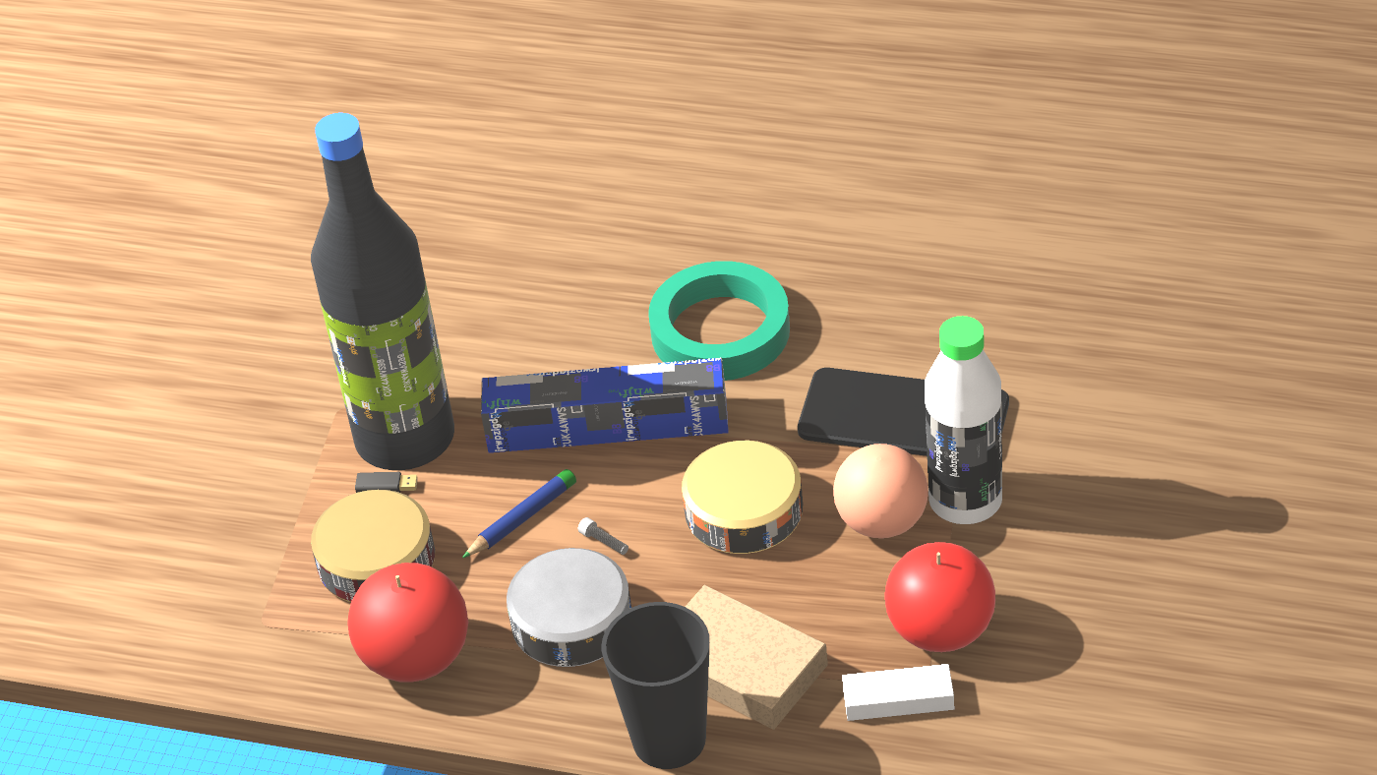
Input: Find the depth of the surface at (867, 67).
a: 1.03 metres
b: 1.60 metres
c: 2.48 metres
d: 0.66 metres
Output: c
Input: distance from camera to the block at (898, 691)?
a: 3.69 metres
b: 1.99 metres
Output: b
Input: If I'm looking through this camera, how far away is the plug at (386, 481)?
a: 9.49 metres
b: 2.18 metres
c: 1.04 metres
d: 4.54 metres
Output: b
